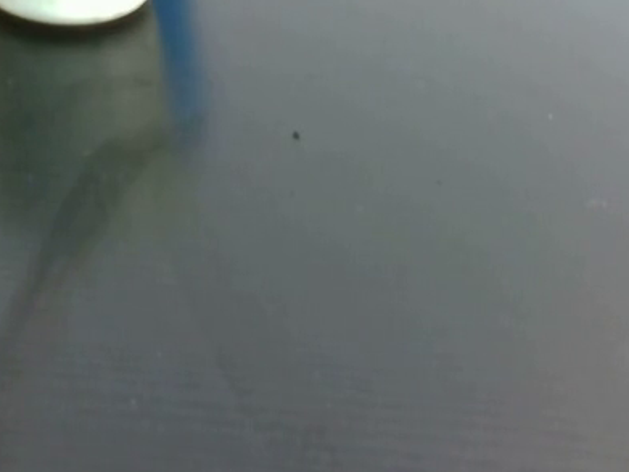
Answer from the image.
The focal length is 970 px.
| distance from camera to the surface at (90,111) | 304 mm |
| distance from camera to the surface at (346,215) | 284 mm |
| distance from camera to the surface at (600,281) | 279 mm |
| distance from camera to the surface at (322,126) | 315 mm |
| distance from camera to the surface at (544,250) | 285 mm |
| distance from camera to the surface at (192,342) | 241 mm |
